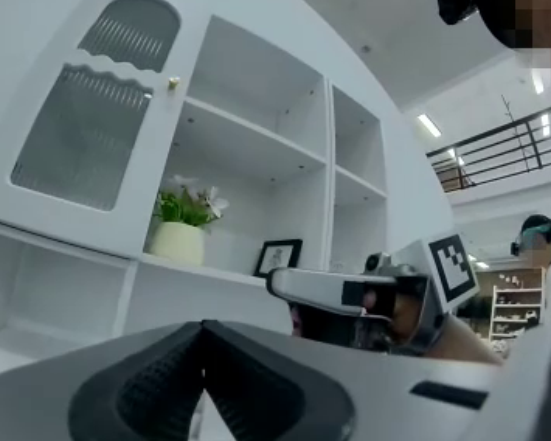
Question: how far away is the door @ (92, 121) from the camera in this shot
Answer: 11 inches

